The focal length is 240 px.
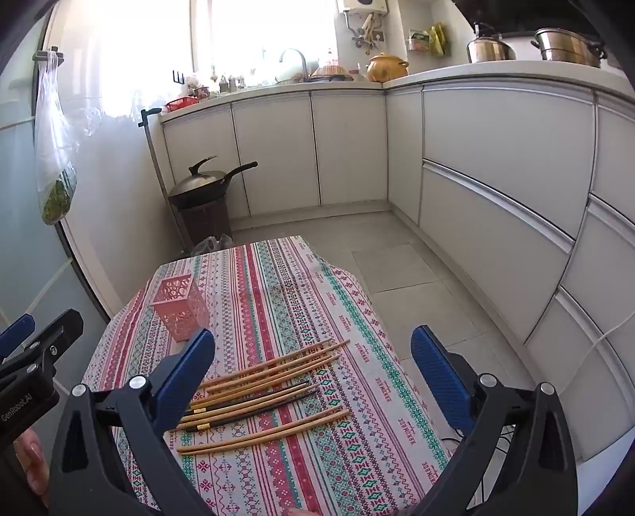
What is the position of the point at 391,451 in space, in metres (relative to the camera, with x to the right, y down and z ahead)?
(0.093, 0.225, 0.215)

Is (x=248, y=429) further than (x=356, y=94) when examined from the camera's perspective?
No

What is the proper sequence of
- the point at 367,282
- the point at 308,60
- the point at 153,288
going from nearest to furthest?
the point at 153,288
the point at 367,282
the point at 308,60

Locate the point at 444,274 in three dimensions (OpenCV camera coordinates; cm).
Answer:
(53.1, 4.7, 89.1)

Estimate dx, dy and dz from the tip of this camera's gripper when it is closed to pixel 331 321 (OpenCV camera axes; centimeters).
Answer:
(3.0, 6.6, 28.8)

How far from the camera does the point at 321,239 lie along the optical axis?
1228 millimetres

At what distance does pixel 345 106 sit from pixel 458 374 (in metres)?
1.30

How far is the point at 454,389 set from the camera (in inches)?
2.64

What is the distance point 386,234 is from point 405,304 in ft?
1.68

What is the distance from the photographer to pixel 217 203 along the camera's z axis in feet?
3.39

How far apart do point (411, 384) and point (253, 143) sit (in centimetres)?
121.8

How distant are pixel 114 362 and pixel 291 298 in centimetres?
40.4

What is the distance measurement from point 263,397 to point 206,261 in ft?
1.41

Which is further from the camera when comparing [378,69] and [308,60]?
[308,60]

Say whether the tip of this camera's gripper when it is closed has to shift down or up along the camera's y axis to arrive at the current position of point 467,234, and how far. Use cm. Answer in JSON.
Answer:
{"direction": "up", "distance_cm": 12.9}

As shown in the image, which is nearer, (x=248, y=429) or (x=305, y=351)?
(x=248, y=429)

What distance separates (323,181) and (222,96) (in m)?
0.72

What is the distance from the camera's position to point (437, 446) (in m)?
0.21

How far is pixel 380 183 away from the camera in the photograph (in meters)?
1.32

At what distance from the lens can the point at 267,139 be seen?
111.6 centimetres

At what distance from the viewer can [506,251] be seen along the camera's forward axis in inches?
20.47

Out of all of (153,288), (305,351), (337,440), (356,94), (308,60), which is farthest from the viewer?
(308,60)

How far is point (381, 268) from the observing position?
0.97m

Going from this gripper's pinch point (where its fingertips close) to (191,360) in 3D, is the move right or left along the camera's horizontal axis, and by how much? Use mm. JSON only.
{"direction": "left", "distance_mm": 49}

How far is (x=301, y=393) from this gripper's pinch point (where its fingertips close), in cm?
22.6

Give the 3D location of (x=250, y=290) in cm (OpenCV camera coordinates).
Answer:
(-13.0, 5.8, 49.4)

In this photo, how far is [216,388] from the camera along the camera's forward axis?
1.013ft
